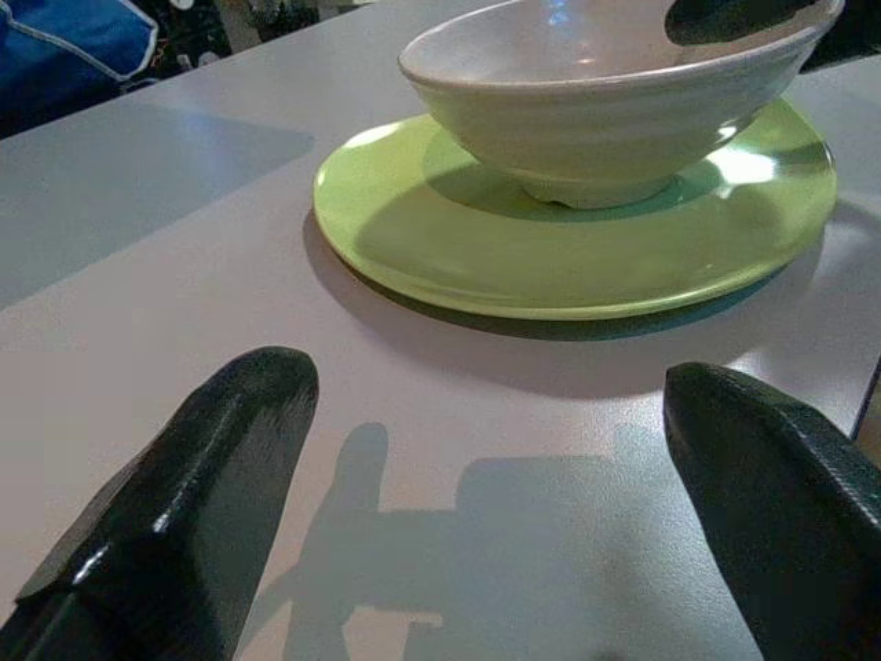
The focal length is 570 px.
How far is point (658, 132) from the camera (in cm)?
17.2
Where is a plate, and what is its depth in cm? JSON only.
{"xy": [430, 223], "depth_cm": 24.0}
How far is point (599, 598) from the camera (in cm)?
11.8
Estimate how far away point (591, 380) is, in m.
0.164
